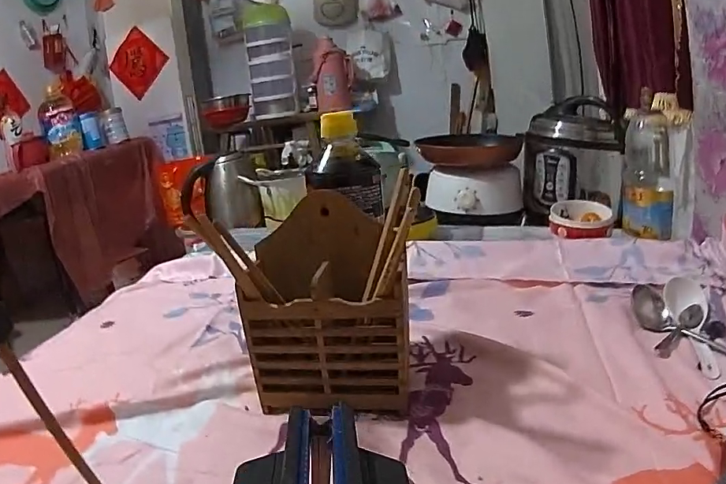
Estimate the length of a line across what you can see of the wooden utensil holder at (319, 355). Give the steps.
Actual size ≈ 14.8 cm
Edge pixels: (251, 365), (407, 332)
Apparent size = sqrt((407 - 251)^2 + (365 - 332)^2) = 159 px
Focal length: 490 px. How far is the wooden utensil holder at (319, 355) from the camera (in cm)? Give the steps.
Distance from the camera = focal length * actual size / apparent size = 490 * 14.8 / 159 = 45.6 cm
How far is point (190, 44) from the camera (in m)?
2.443
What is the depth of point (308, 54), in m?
2.446
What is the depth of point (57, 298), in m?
2.427
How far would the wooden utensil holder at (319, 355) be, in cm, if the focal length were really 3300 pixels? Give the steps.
Distance from the camera = focal length * actual size / apparent size = 3300 * 14.8 / 159 = 307.2 cm
